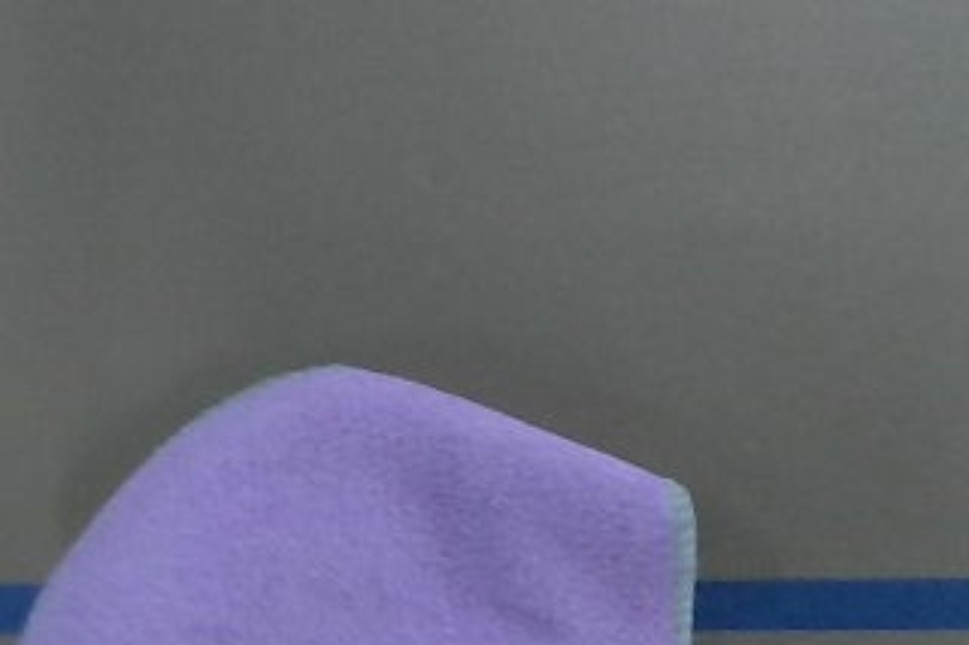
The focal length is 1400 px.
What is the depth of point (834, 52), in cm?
31.7
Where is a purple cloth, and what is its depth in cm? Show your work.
Location: (377, 613)
Edge pixels: (37, 607), (688, 607)
Apparent size = 688 - 37 = 651 px
Real size: about 12.3 cm
Depth = focal length * real size / apparent size = 1400 * 12.3 / 651 = 26.5 cm
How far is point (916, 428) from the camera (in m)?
0.296
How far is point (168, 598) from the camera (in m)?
0.258
